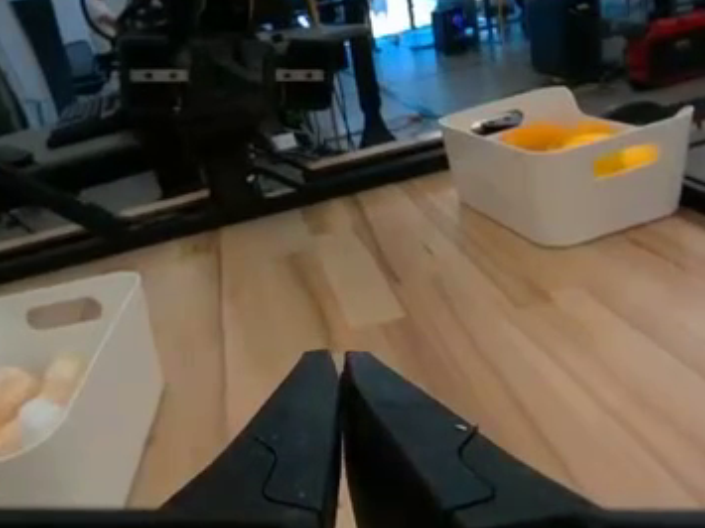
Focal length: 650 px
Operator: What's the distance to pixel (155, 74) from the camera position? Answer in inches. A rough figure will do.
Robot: ~21 in
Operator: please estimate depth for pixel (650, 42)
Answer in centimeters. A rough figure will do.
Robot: ~387 cm
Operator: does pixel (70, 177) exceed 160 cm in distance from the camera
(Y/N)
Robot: N
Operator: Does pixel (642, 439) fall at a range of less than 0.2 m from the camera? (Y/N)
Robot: N
